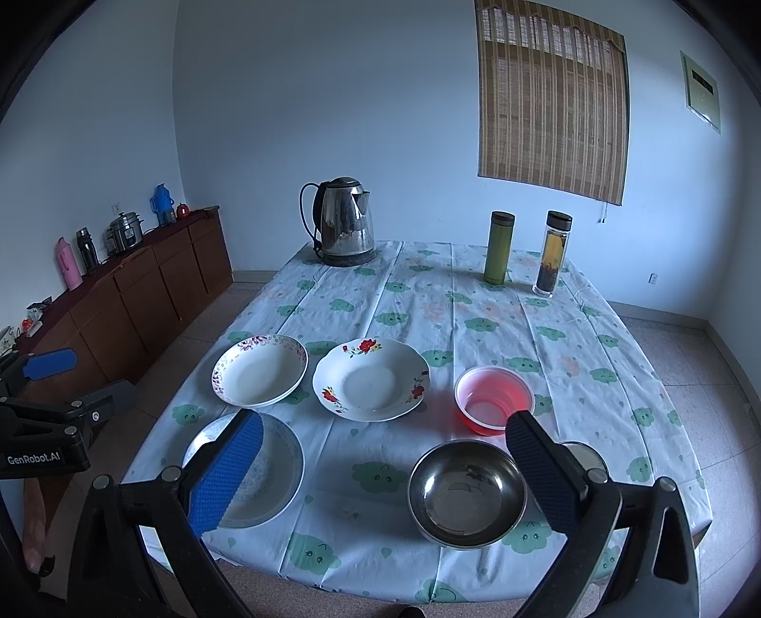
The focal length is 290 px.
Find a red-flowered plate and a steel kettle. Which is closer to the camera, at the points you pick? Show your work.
Red-flowered plate: pixel (371, 378), depth: about 46.8 cm
Steel kettle: pixel (342, 217), depth: about 76.9 cm
Compare the depths: 46.8 < 76.9
Answer: red-flowered plate
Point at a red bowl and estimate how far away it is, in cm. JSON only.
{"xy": [487, 393], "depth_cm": 41.8}
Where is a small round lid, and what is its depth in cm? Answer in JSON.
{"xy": [559, 219], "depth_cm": 56.2}
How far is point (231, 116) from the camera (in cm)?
165.9
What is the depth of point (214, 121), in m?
1.686
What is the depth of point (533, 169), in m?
1.603
